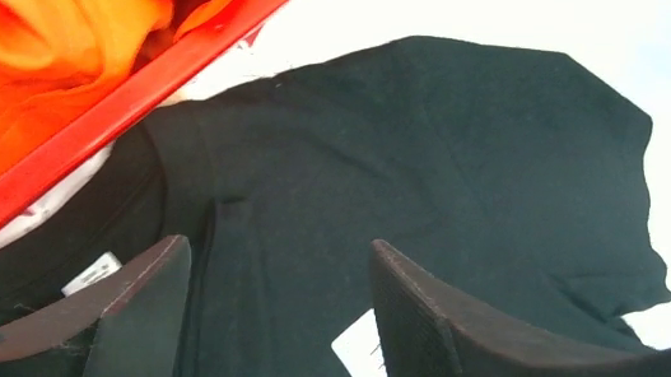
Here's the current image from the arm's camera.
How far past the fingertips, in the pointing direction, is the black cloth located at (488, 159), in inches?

5.4 in

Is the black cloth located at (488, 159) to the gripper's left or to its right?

right

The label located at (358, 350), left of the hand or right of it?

right

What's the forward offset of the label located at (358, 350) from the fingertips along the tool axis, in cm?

3.1 cm

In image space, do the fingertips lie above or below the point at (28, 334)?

above

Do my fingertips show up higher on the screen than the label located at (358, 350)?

yes

